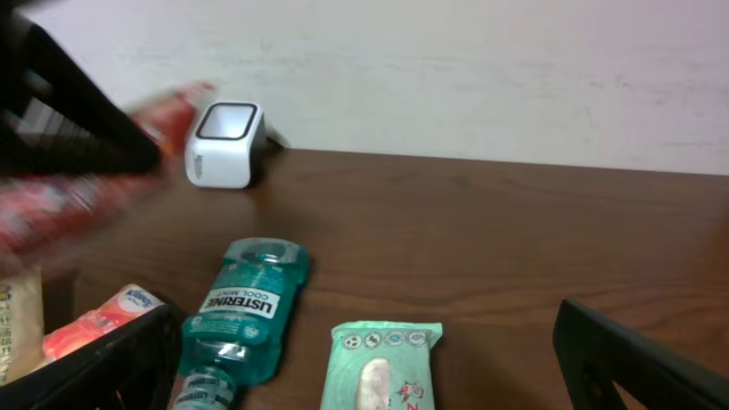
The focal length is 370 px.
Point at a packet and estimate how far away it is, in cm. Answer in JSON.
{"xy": [378, 371], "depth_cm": 23.2}
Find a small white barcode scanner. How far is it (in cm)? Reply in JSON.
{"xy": [226, 142], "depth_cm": 47.6}
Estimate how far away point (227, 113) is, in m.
0.52
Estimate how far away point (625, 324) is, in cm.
31.0
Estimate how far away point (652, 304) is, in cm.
33.0
